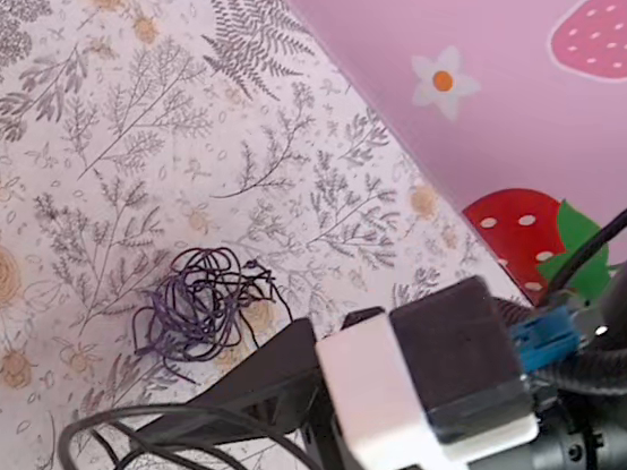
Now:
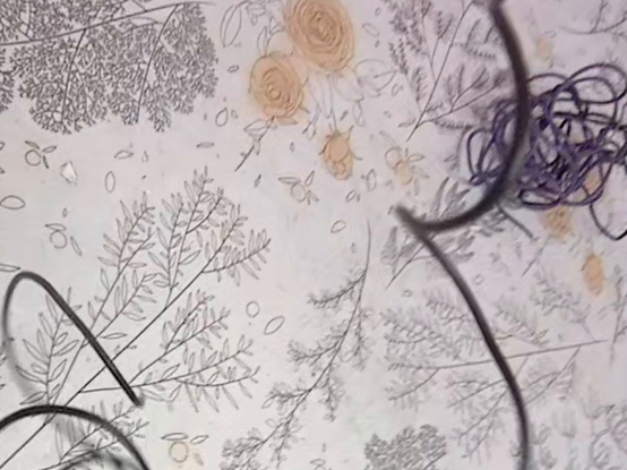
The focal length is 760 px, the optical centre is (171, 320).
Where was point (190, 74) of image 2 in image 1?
out of view
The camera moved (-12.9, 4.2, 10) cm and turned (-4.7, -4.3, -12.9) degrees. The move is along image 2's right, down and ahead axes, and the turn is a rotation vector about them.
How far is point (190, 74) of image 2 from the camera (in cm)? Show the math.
Match in image 1: out of view, so can't triangulate
Depth ≈ 30.7 cm
